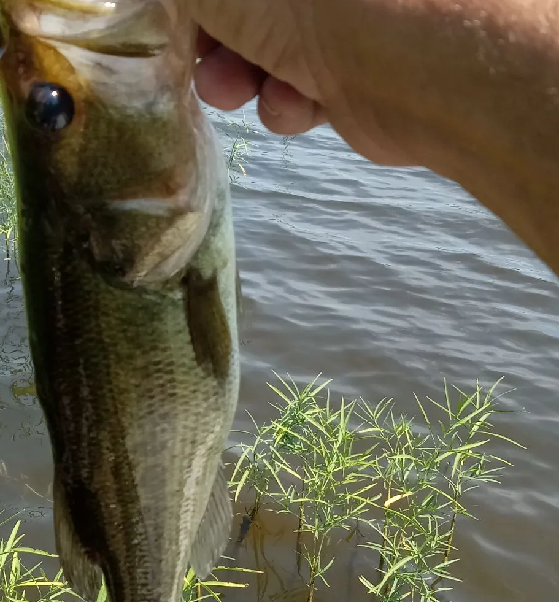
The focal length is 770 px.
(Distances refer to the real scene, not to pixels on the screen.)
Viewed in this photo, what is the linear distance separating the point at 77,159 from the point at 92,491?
2.75 ft

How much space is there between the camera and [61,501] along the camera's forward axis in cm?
198

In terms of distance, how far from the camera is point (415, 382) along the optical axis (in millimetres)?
6316

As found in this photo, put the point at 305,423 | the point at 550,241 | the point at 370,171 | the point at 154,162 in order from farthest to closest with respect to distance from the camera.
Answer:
1. the point at 370,171
2. the point at 305,423
3. the point at 154,162
4. the point at 550,241

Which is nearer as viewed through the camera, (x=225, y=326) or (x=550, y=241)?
(x=550, y=241)

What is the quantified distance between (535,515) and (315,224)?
472 centimetres

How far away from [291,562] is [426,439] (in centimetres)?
128

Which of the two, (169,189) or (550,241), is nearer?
(550,241)

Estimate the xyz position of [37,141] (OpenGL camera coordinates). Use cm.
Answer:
(-54, 36, -167)

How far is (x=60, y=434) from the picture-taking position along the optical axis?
187 centimetres

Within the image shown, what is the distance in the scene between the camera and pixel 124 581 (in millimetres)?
2031

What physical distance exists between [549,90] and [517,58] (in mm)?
82

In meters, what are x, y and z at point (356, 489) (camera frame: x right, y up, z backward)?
(0.47, -1.15, -4.91)

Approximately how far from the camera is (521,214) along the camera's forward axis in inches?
56.2

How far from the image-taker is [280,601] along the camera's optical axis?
421cm

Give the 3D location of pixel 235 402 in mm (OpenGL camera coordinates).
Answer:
(-115, -262, -2018)

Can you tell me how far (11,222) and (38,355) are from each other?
509 centimetres

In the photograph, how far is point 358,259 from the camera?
827cm

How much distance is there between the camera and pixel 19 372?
18.5 feet

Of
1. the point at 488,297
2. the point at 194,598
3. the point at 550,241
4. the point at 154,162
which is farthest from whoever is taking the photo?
the point at 488,297

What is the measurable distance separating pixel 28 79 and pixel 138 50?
25 cm

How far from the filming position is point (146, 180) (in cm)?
173

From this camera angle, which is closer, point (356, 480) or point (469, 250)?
point (356, 480)
